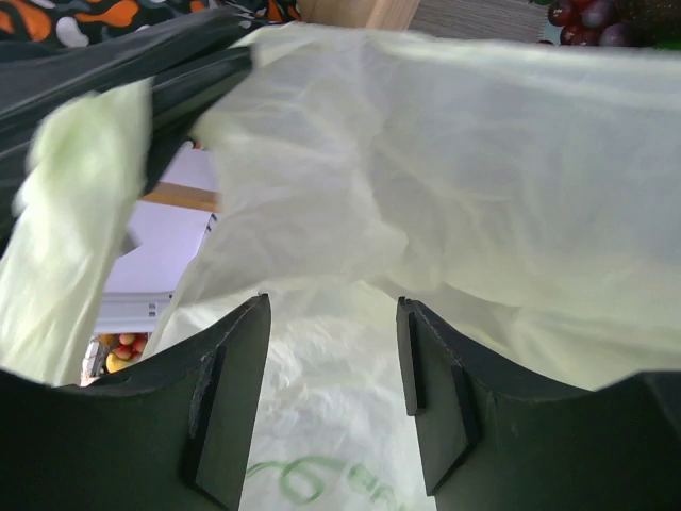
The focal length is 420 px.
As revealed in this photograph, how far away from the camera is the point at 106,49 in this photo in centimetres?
10.3

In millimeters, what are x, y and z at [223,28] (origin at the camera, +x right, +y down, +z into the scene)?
(-30, -58, 106)

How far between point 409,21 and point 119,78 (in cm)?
50.7

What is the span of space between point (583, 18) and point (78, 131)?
0.355 metres

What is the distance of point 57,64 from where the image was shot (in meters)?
0.104

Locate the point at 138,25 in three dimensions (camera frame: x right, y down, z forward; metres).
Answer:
(-0.166, -0.188, 0.337)

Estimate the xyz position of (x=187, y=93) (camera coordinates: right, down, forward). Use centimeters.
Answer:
(-4.0, -4.2, 10.8)

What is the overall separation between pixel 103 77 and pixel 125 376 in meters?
0.076

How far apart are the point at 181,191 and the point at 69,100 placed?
52.7 cm

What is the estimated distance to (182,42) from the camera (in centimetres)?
10.3

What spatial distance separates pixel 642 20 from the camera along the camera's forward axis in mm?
265

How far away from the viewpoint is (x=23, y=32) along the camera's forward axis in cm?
29.2

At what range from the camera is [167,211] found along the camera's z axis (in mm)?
736

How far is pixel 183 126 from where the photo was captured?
5.11 inches

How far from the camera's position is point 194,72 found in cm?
10.6

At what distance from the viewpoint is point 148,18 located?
0.342 metres
